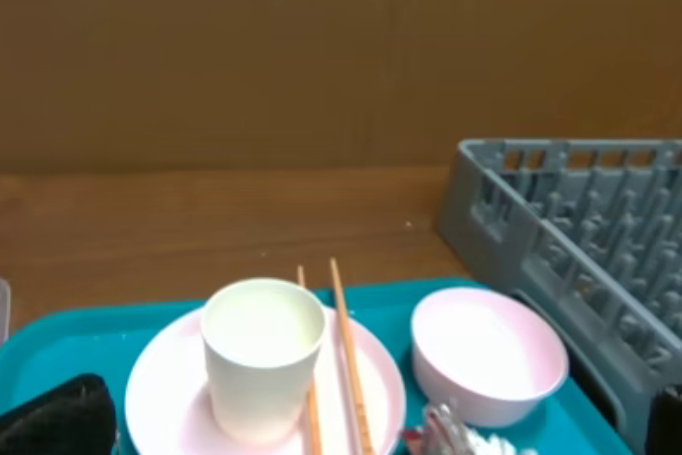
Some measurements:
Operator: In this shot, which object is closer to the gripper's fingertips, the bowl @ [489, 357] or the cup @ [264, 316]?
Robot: The cup
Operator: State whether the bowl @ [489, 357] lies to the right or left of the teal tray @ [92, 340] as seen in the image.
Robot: Right
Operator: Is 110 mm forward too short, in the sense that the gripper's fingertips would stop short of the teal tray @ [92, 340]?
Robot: Yes
